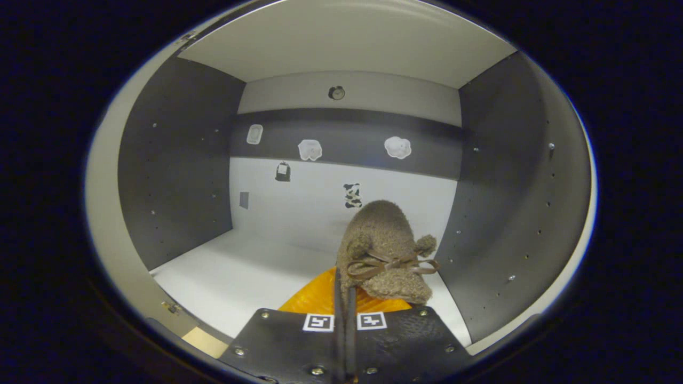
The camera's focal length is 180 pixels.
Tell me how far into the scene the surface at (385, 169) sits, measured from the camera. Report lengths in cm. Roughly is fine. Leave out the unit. 30
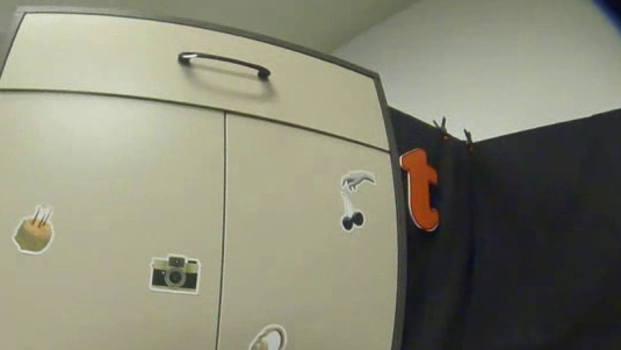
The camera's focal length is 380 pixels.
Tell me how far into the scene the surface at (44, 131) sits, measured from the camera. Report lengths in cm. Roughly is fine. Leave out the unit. 29
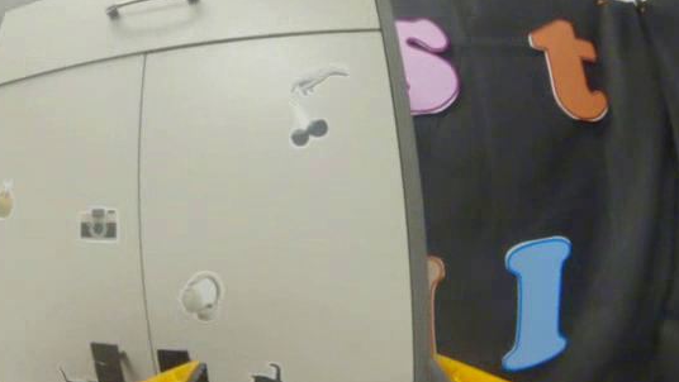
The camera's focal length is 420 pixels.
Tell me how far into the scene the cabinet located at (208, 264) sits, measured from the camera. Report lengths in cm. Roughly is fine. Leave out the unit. 33
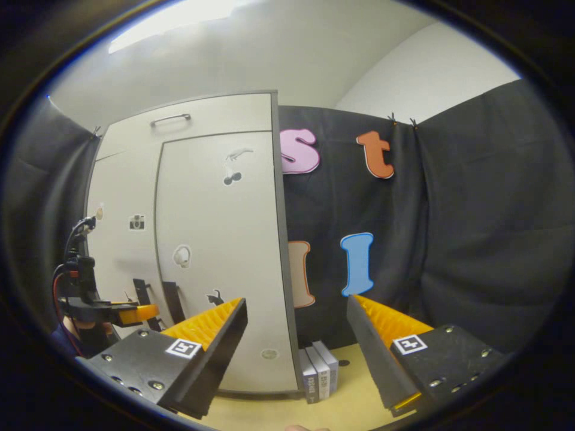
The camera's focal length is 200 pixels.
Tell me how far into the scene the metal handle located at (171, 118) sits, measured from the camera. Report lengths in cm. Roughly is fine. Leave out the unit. 35
